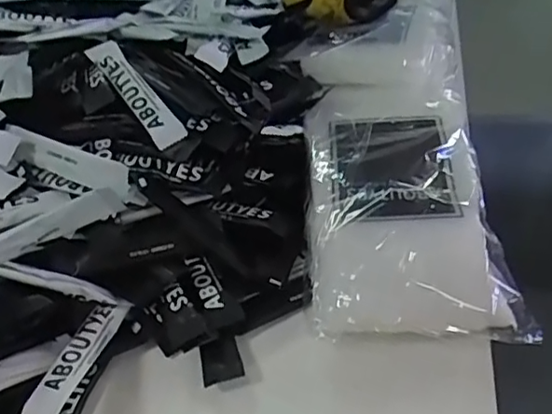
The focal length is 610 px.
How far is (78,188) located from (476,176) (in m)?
0.279

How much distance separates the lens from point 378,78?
0.512 m

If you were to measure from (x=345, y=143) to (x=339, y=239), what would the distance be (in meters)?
0.089

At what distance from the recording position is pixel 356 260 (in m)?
0.389

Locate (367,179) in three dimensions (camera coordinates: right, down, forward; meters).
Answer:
(0.065, -0.019, 0.431)

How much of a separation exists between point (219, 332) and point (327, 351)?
0.069 meters

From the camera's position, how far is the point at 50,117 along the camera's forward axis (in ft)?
1.494

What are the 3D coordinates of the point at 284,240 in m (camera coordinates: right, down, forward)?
(0.006, 0.023, 0.419)

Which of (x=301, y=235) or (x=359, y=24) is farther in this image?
(x=359, y=24)

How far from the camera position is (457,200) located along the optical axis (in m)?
0.419

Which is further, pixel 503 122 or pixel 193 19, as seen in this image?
pixel 503 122

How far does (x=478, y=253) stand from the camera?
39.9cm

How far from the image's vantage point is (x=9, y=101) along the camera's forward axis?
442 millimetres

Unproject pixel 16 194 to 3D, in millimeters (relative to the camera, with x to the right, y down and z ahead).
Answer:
(-180, -9, 415)

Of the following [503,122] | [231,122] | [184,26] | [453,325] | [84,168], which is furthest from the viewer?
[503,122]

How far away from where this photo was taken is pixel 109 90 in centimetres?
45.6

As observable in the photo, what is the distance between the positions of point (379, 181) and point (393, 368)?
13.1 centimetres

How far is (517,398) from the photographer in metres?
0.827

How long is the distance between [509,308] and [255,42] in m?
0.273

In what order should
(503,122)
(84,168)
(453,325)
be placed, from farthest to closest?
(503,122)
(84,168)
(453,325)

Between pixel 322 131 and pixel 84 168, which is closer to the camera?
pixel 84 168

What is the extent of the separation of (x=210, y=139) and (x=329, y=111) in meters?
0.103

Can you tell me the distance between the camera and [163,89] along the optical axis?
45.6 centimetres
